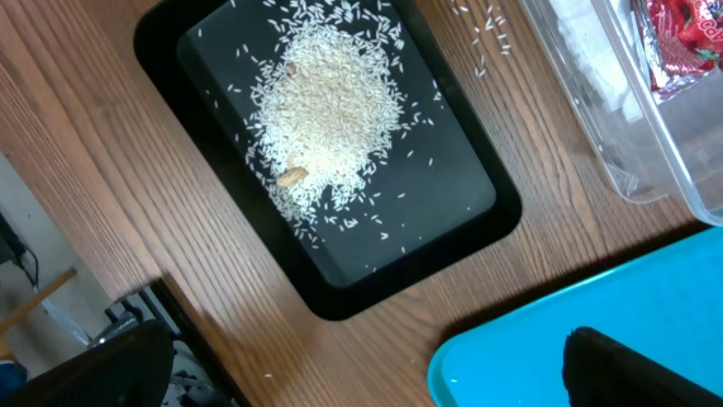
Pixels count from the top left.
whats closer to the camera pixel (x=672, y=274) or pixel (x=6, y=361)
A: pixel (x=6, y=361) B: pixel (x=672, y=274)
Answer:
B
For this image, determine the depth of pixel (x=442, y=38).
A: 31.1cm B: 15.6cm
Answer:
A
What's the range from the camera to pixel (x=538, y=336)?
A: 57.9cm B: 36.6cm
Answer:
B
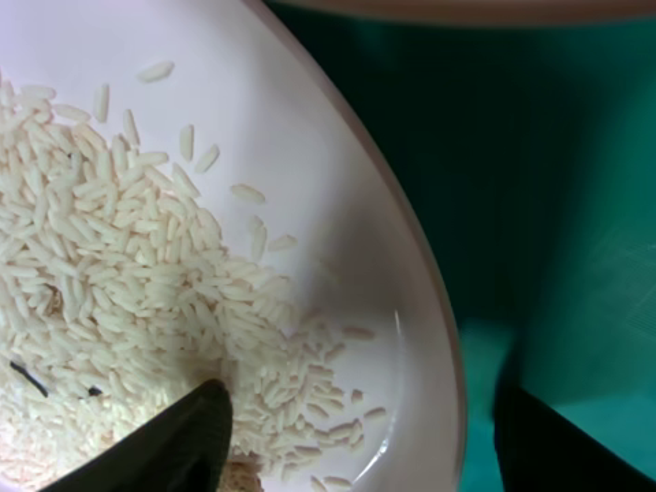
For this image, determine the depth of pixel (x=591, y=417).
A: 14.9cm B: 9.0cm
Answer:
B
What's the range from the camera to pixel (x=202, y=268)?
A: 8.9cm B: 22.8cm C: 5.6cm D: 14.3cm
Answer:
A
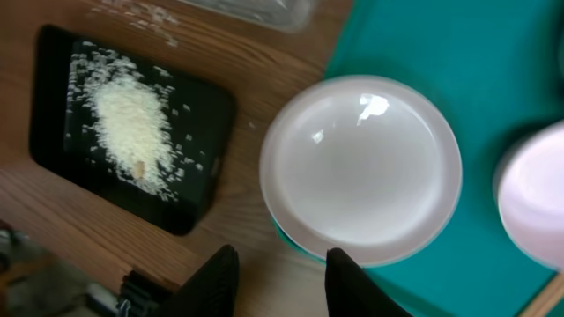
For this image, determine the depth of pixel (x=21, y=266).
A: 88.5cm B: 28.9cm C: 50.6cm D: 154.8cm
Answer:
D
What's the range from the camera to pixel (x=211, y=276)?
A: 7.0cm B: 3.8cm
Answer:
A
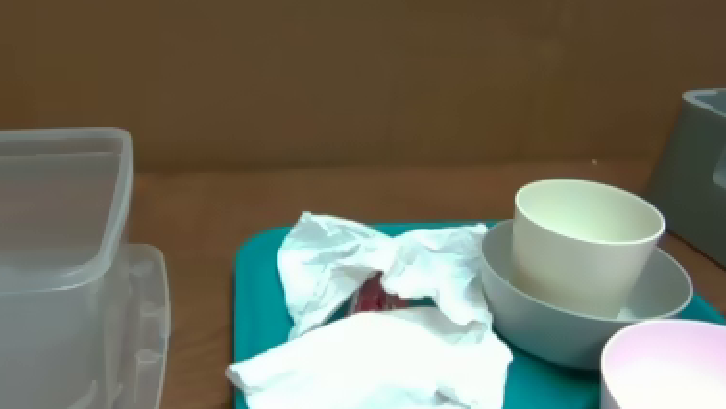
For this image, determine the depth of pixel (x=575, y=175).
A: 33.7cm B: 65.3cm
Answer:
B
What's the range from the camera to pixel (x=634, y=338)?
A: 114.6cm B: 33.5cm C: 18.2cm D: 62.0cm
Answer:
B
